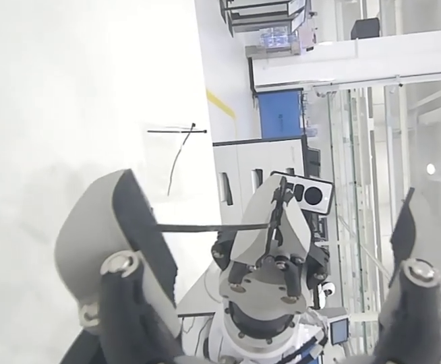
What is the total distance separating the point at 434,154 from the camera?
11.153 ft

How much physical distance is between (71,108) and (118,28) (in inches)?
5.42

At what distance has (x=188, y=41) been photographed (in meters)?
0.596

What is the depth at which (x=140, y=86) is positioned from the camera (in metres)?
0.406

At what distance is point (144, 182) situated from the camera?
39.3cm

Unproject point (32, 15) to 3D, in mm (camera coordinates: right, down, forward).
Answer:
(-135, -120, 241)

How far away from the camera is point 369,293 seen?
4652 mm

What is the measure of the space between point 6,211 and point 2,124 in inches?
2.14

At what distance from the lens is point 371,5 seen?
12.619 feet

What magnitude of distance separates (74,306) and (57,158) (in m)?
0.115

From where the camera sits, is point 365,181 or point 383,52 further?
point 365,181

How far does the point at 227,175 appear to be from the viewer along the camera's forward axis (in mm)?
1396

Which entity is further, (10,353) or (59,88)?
(59,88)

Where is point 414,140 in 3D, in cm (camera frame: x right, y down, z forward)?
(257.7, -55.5, 383.3)

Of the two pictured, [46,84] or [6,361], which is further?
[46,84]

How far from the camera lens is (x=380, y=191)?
437.7 cm

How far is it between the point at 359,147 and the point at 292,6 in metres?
2.218
